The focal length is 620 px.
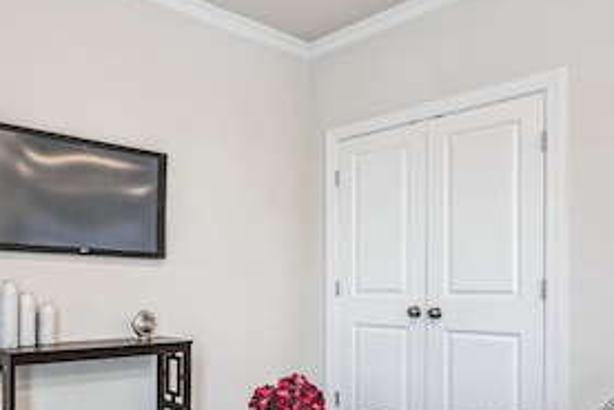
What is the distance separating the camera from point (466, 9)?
147 inches

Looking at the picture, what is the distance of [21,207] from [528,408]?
261cm

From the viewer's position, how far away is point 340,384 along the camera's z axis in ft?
13.0

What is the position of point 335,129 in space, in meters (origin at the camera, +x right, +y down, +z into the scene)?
(0.14, -0.46, 4.20)

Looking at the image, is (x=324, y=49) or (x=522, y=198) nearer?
(x=522, y=198)

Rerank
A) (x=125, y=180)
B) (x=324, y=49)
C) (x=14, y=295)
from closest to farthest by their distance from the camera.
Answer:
1. (x=14, y=295)
2. (x=125, y=180)
3. (x=324, y=49)

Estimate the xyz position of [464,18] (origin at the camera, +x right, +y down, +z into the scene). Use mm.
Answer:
(766, -951, 3739)

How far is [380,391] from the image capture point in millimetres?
3824

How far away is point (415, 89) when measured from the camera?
3.87 m

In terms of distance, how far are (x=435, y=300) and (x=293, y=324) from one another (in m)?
0.92

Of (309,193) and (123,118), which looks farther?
(309,193)

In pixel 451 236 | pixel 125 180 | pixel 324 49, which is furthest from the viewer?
pixel 324 49

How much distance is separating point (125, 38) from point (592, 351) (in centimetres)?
269

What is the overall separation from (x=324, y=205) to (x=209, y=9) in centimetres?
139

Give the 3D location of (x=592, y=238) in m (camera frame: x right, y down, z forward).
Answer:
(1.23, 0.18, 3.19)

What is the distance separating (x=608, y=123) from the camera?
3.23 metres

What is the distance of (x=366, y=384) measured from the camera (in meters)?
3.88

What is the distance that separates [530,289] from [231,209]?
1.62 metres

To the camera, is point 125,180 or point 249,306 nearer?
point 125,180

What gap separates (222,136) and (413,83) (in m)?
1.11

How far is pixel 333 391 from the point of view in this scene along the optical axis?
3999mm

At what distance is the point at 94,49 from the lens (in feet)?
10.1

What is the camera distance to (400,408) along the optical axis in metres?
3.74
